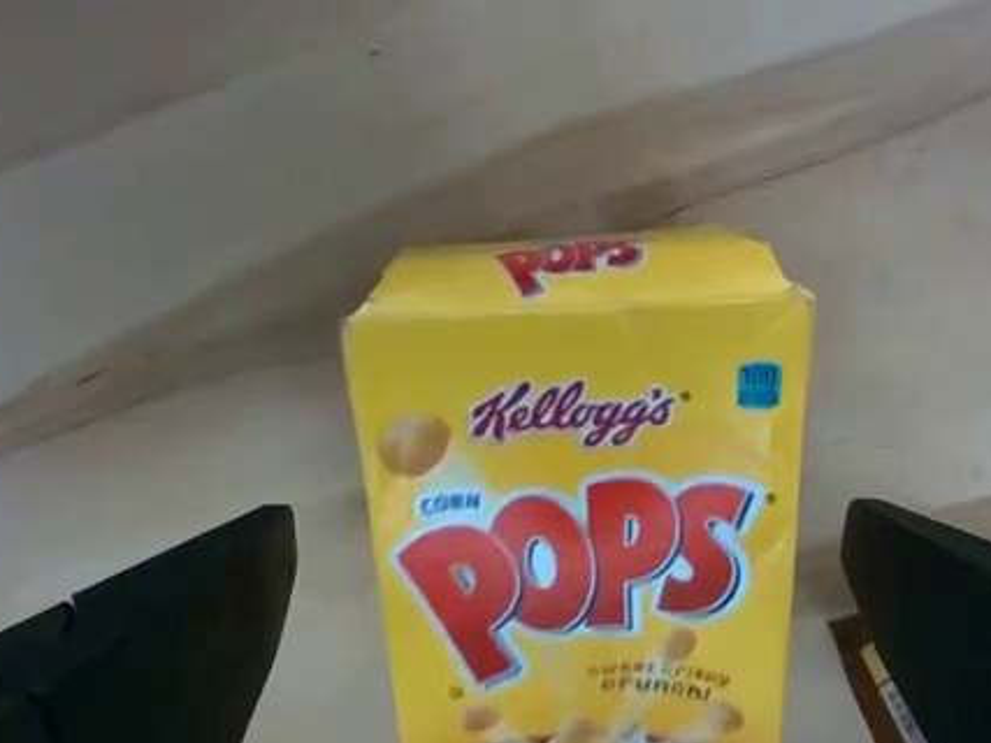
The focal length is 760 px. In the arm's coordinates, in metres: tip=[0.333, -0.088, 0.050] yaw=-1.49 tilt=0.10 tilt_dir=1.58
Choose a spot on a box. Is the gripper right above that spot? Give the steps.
Box: pixel (579, 511)
Going straight down, the gripper lands at: (592, 487)
Gap right in the picture ≈ -0.001 m
Gap up in the picture ≈ -0.005 m
Picture right, in the arm's axes = (cos(yaw), sin(yaw)) = (cos(-1.49), sin(-1.49)) = (0.081, -0.997)
Picture up, in the arm's axes = (-sin(yaw), cos(yaw)) = (0.997, 0.081)
Move = gap right * picture right + gap up * picture up = -0.001 * (0.081, -0.997) + (-0.005) * (0.997, 0.081) = (-0.005, 0.001) m
New position = tip + move = (0.333, -0.088) + (-0.005, 0.001) = (0.328, -0.087) m
Distance to move = sqrt((-0.005)^2 + 0.001^2) = 0.005 m
Lined up (within 0.02 m)? 0.005 < 0.02, so yes
